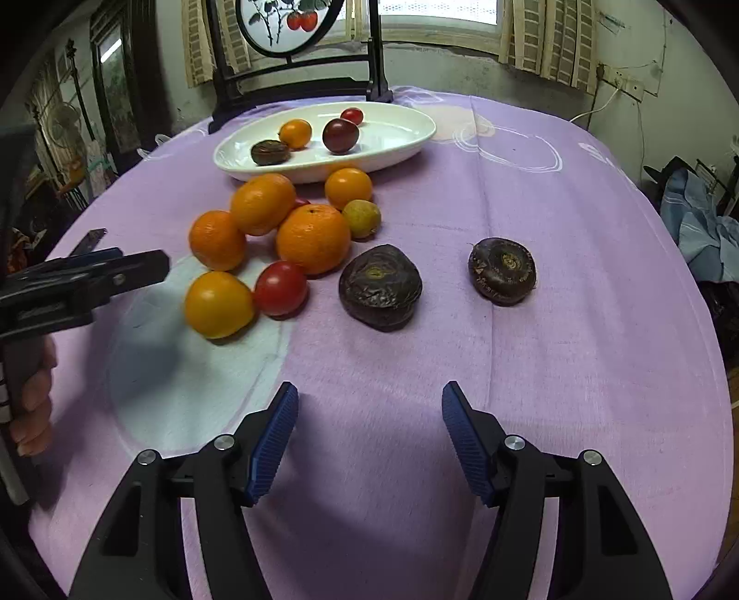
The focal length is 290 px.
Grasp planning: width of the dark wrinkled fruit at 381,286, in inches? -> 1.7 in
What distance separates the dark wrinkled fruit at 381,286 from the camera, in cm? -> 14.2 cm
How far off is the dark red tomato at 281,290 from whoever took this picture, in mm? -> 145 mm
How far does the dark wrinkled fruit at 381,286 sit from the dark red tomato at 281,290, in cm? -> 5.3 cm
